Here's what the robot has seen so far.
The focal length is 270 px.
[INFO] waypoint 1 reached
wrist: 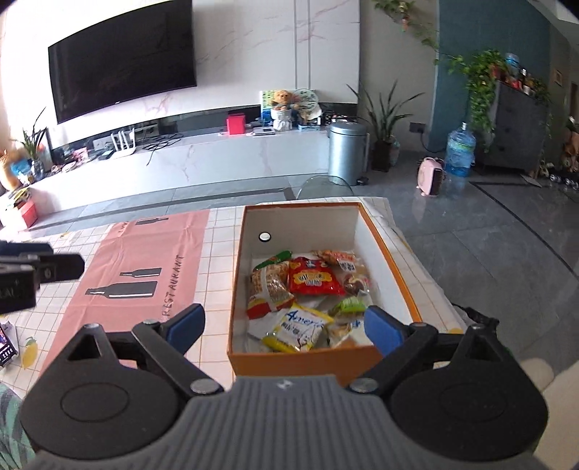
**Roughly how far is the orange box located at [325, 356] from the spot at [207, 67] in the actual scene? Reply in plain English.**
Estimated: 195 centimeters.

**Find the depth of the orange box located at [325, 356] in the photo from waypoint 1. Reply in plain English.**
It's 26 centimeters away.

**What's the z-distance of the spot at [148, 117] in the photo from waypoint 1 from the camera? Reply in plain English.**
Roughly 168 centimeters from the viewpoint.

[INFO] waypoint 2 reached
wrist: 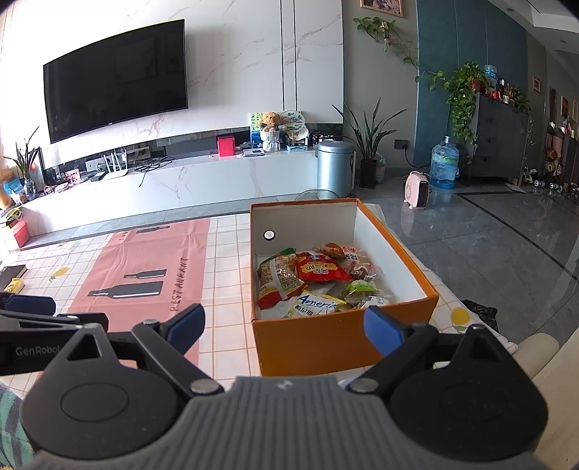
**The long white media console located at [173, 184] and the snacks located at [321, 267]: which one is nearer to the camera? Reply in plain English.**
The nearer one is the snacks.

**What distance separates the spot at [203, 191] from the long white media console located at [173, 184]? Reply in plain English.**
Estimated: 21 centimeters.

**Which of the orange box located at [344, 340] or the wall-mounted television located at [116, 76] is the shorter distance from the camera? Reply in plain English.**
The orange box is nearer.

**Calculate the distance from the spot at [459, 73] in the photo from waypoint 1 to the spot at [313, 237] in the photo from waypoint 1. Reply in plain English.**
The distance is about 247 centimeters.

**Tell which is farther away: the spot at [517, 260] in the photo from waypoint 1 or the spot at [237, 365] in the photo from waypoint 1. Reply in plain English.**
Looks like the spot at [517, 260] in the photo from waypoint 1.

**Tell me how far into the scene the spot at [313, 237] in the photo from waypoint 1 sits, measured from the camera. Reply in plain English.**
Close to 53 centimeters.

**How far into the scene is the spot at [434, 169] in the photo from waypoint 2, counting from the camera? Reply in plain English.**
About 217 centimeters from the camera.

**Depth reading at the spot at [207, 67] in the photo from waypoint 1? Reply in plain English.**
Somewhere near 155 centimeters.

